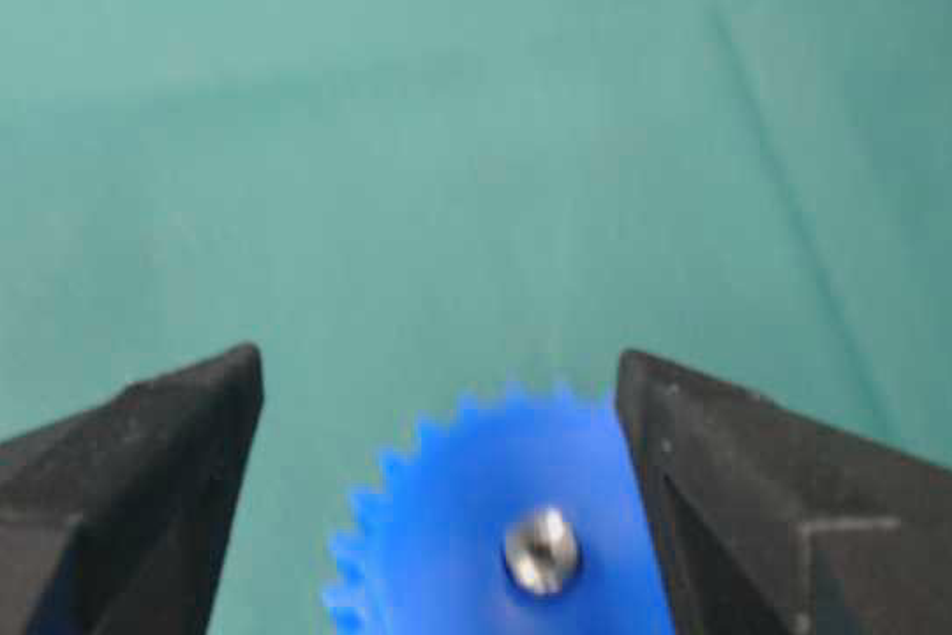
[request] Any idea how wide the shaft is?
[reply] Width-wise, the shaft comes in at 0.5 in.
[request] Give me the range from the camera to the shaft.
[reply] The z-distance from the camera to the shaft is 7.4 in.
